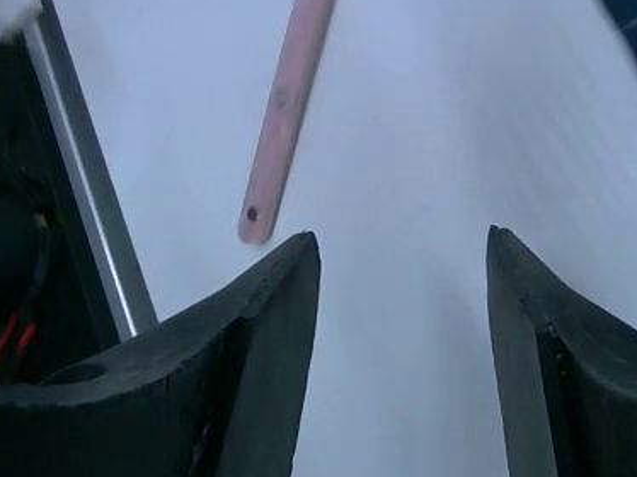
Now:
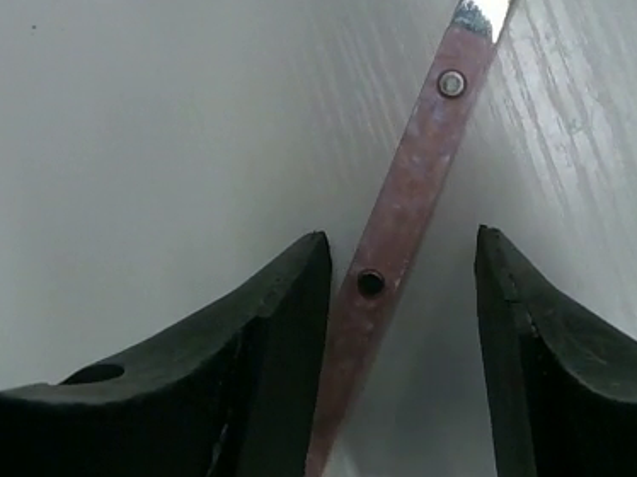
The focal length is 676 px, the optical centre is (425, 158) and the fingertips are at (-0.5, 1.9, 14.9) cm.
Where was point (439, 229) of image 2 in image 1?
[310, 121]
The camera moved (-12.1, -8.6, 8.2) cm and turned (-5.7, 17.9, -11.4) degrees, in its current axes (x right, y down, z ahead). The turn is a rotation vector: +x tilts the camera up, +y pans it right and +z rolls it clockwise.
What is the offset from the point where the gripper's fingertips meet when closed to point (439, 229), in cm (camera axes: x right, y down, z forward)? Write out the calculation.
Same point in image 1: (310, 121)
Lens distortion: small
Without the rotation = (310, 121) rotated by (5.7, -17.9, 11.4) degrees = (89, -3)
Shift in x = 89 - 439 = -350 px
Pixels from centre = 89 - 425 = -336 px
Depth = (focal length * move right - pixels from centre * move ahead) / shift = (676 * (-12.1) - (-336) * 8.2) / (-350) = (-8179.6 - (-2755.2)) / (-350) = -5424.4 / (-350) = 15.5 cm
Right of the camera = (x - centre x) * depth / focal length = (439 - 425) * 15.5 / 676 = 0.3 cm
Down from the camera = (y - centre y) * depth / focal length = (229 - 158) * 15.5 / 676 = 1.6 cm
From the fingertips = (right, down, depth) - fingertips = (0.3, 1.6, 15.5) - (-0.5, 1.9, 14.9) = (0.8, -0.3, 0.6) cm
Between the fingers? maybe
